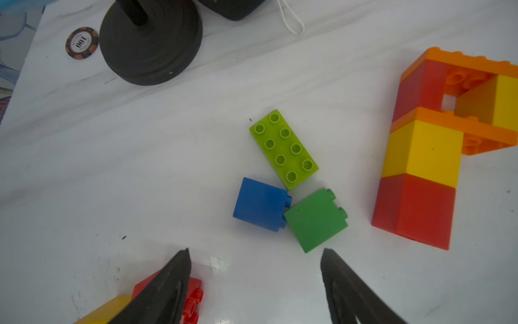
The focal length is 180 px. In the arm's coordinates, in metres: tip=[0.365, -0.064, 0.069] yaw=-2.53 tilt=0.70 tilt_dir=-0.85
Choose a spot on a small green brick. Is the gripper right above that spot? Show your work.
Small green brick: pixel (315, 218)
Where the gripper would land: (263, 237)
Gap right in the picture ≈ 0.042 m
Gap up in the picture ≈ 0.016 m
Picture right, in the arm's axes = (cos(yaw), sin(yaw)) = (cos(-2.53), sin(-2.53)) = (-0.819, -0.574)
Picture up, in the arm's axes = (-sin(yaw), cos(yaw)) = (0.574, -0.819)
Move = gap right × picture right + gap up × picture up = 0.042 × (-0.819, -0.574) + 0.016 × (0.574, -0.819) = (-0.025, -0.037) m
Target = tip + move = (0.365, -0.064) + (-0.025, -0.037) = (0.340, -0.101) m
Distance to move = √((-0.025)² + (-0.037)²) = 0.045 m
Lined up (within 0.02 m)? 0.045 ≥ 0.02, so no
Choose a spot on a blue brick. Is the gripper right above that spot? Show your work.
Blue brick: pixel (263, 200)
Where the gripper would land: (263, 237)
Gap right in the picture ≈ 0.001 m
Gap up in the picture ≈ 0.029 m
Picture right, in the arm's axes = (cos(yaw), sin(yaw)) = (cos(-2.53), sin(-2.53)) = (-0.819, -0.574)
Picture up, in the arm's axes = (-sin(yaw), cos(yaw)) = (0.574, -0.819)
Move = gap right × picture right + gap up × picture up = 0.001 × (-0.819, -0.574) + 0.029 × (0.574, -0.819) = (0.016, -0.024) m
Target = tip + move = (0.365, -0.064) + (0.016, -0.024) = (0.381, -0.088) m
Distance to move = √(0.016² + (-0.024)²) = 0.029 m
Lined up (within 0.02 m)? 0.029 ≥ 0.02, so no
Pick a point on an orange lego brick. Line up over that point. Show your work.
Orange lego brick: pixel (456, 58)
Where the gripper would land: (263, 237)
Gap right in the picture ≈ 0.149 m
Gap up in the picture ≈ 0.127 m
Picture right, in the arm's axes = (cos(yaw), sin(yaw)) = (cos(-2.53), sin(-2.53)) = (-0.819, -0.574)
Picture up, in the arm's axes = (-sin(yaw), cos(yaw)) = (0.574, -0.819)
Move = gap right × picture right + gap up × picture up = 0.149 × (-0.819, -0.574) + 0.127 × (0.574, -0.819) = (-0.049, -0.190) m
Target = tip + move = (0.365, -0.064) + (-0.049, -0.190) = (0.316, -0.254) m
Distance to move = √((-0.049)² + (-0.190)²) = 0.196 m
Already lined up (within 0.02 m)? 0.196 ≥ 0.02, so no
